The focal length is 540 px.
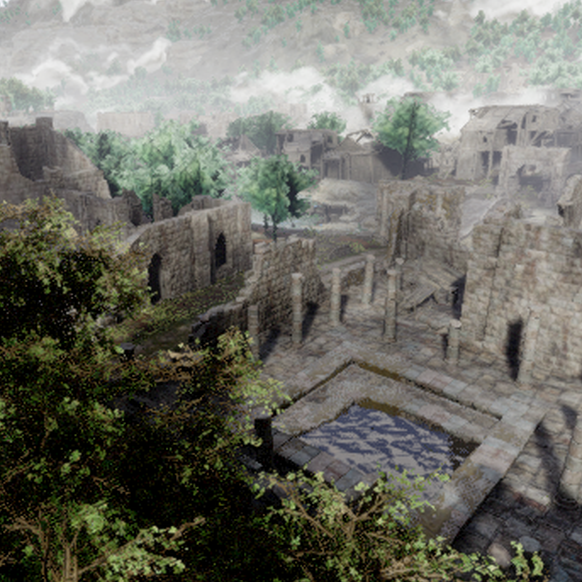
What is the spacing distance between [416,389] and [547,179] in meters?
56.7

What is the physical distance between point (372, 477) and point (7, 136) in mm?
58407

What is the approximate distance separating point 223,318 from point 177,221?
14.3 meters

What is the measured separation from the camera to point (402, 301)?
113 feet

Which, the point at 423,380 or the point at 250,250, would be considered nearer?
the point at 423,380

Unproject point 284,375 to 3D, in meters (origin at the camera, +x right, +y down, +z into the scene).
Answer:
(-0.35, 4.08, 26.21)

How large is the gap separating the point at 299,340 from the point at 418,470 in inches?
406

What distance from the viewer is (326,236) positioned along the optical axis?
58.2 meters

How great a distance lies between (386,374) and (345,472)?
797cm

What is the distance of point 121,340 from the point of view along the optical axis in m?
34.0

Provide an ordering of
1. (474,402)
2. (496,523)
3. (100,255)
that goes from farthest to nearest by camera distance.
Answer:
(474,402)
(496,523)
(100,255)

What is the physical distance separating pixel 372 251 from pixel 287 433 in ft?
101

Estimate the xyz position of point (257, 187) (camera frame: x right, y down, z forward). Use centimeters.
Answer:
(-318, -961, 5023)

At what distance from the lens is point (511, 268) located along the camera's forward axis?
27.1 m

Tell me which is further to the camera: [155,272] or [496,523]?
[155,272]

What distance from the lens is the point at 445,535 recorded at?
1669cm

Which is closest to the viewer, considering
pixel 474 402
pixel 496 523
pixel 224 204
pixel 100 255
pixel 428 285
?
pixel 100 255

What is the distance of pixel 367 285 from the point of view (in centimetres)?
3354

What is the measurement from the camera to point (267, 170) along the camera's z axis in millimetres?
49931

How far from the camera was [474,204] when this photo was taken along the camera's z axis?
62.2 metres

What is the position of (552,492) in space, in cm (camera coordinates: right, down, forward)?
(879, 681, 1883)

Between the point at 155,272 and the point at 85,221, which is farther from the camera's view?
the point at 85,221

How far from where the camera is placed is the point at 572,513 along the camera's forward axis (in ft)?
58.9
